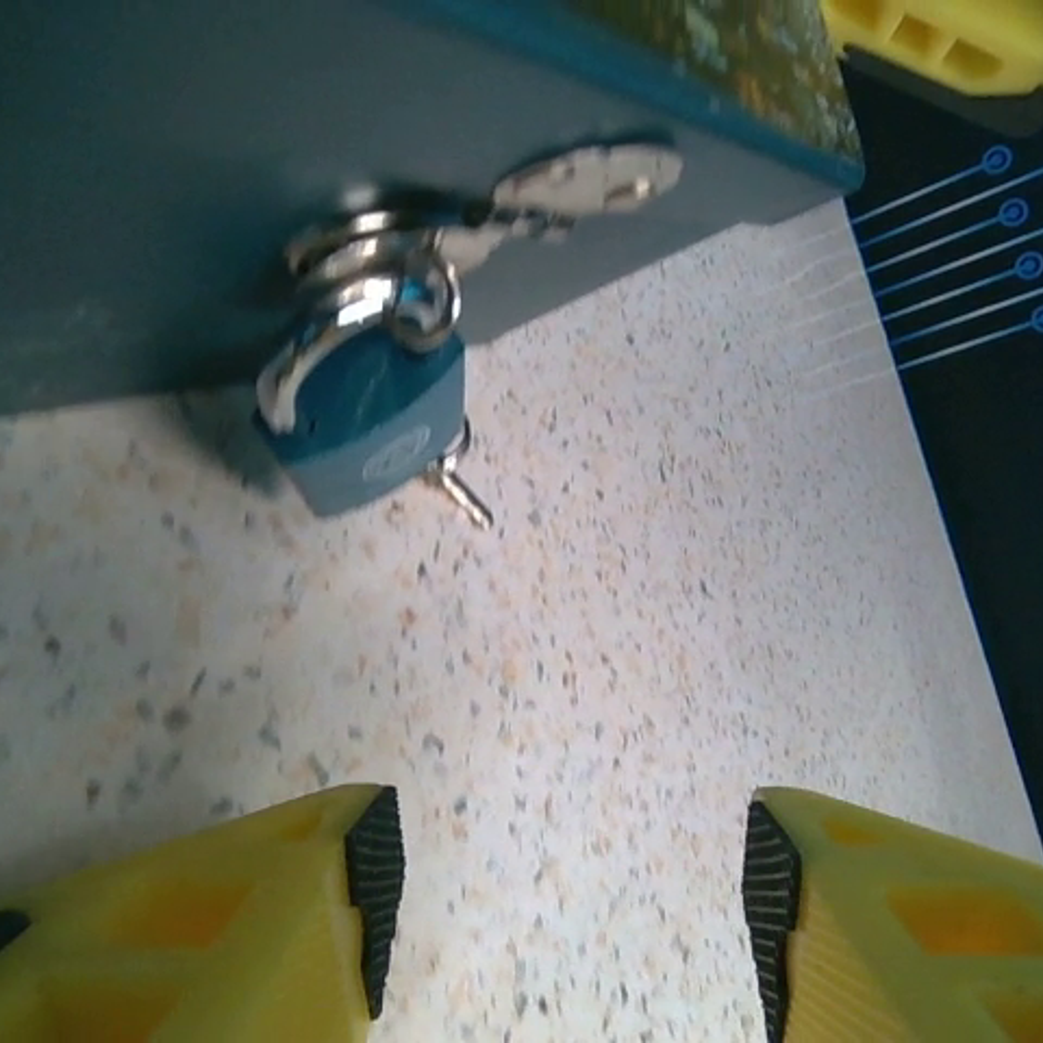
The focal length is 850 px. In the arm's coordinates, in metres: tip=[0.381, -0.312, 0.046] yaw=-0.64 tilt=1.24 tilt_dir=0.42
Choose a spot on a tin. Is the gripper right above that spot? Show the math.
Tin: at (79, 196)
Spot straight below the gripper: (353, 852)
Gap right in the image ~ -0.069 m
Gap up in the image ~ 0.027 m
Image right, in the arm's axes = (cos(yaw), sin(yaw)) = (cos(-0.64), sin(-0.64)) = (0.802, -0.597)
Image up, in the arm's axes = (-sin(yaw), cos(yaw)) = (0.597, 0.802)
Move = gap right * image right + gap up * image up = -0.069 * (0.802, -0.597) + 0.027 * (0.597, 0.802) = (-0.039, 0.063) m
Target = tip + move = (0.381, -0.312) + (-0.039, 0.063) = (0.342, -0.249) m
Distance to move = sqrt((-0.039)**2 + 0.063**2) = 0.074 m
Lined up (within 0.02 m)? 0.074 >= 0.02, so no
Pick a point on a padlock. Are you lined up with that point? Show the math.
Padlock: at (366, 416)
Spot straight below the gripper: (353, 852)
Gap right in the image ~ -0.031 m
Gap up in the image ~ 0.039 m
Image right, in the arm's axes = (cos(yaw), sin(yaw)) = (cos(-0.64), sin(-0.64)) = (0.802, -0.597)
Image up, in the arm's axes = (-sin(yaw), cos(yaw)) = (0.597, 0.802)
Move = gap right * image right + gap up * image up = -0.031 * (0.802, -0.597) + 0.039 * (0.597, 0.802) = (-0.002, 0.050) m
Target = tip + move = (0.381, -0.312) + (-0.002, 0.050) = (0.379, -0.262) m
Distance to move = sqrt((-0.002)**2 + 0.050**2) = 0.050 m
Lined up (within 0.02 m)? 0.050 >= 0.02, so no
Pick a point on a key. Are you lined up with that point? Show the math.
Key: at (453, 492)
Spot straight below the gripper: (353, 852)
Gap right in the image ~ 0.011 m
Gap up in the image ~ 0.059 m
Image right, in the arm's axes = (cos(yaw), sin(yaw)) = (cos(-0.64), sin(-0.64)) = (0.802, -0.597)
Image up, in the arm's axes = (-sin(yaw), cos(yaw)) = (0.597, 0.802)
Move = gap right * image right + gap up * image up = 0.011 * (0.802, -0.597) + 0.059 * (0.597, 0.802) = (0.044, 0.041) m
Target = tip + move = (0.381, -0.312) + (0.044, 0.041) = (0.425, -0.271) m
Distance to move = sqrt(0.044**2 + 0.041**2) = 0.060 m
Lined up (within 0.02 m)? 0.060 >= 0.02, so no
